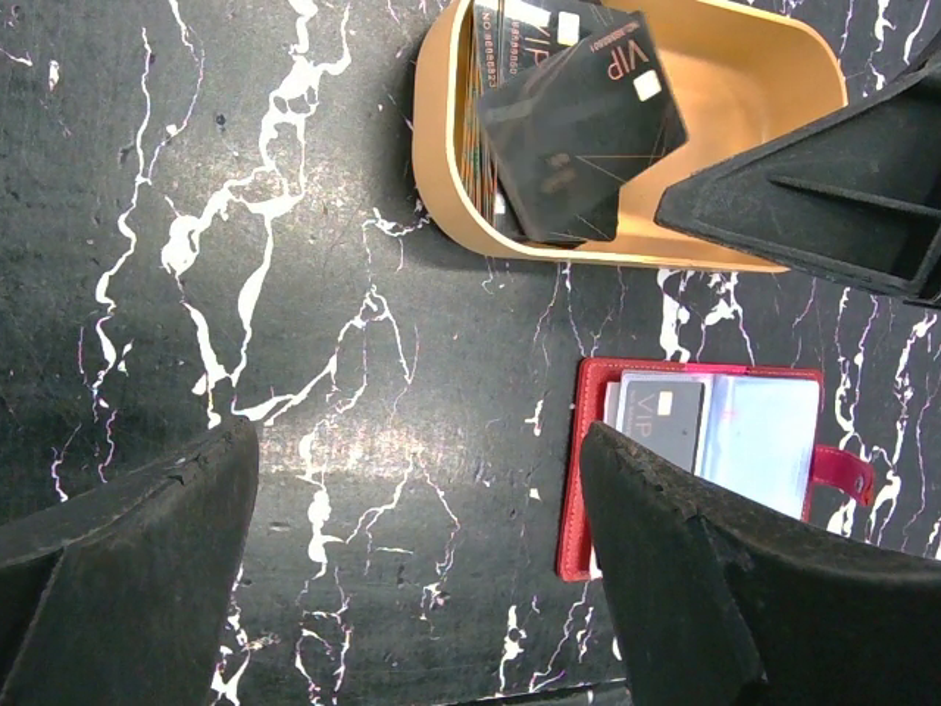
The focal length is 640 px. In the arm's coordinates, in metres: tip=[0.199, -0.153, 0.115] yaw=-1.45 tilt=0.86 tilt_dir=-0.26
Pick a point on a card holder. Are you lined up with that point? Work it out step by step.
Card holder: at (843, 471)
Where the gripper would land if lowered straight down: (315, 382)
Offset right in the image ≈ 0.272 m
Offset up in the image ≈ -0.058 m
Image right, in the arm's axes = (cos(yaw), sin(yaw)) = (cos(-1.45), sin(-1.45)) = (0.121, -0.993)
Image up, in the arm's axes = (-sin(yaw), cos(yaw)) = (0.993, 0.121)
Move = offset right × image right + offset up × image up = 0.272 × (0.121, -0.993) + (-0.058) × (0.993, 0.121) = (-0.025, -0.277) m
New position = tip + move = (0.199, -0.153) + (-0.025, -0.277) = (0.174, -0.430) m
Distance to move = √((-0.025)² + (-0.277)²) = 0.278 m
Lined up (within 0.02 m)? 0.278 ≥ 0.02, so no
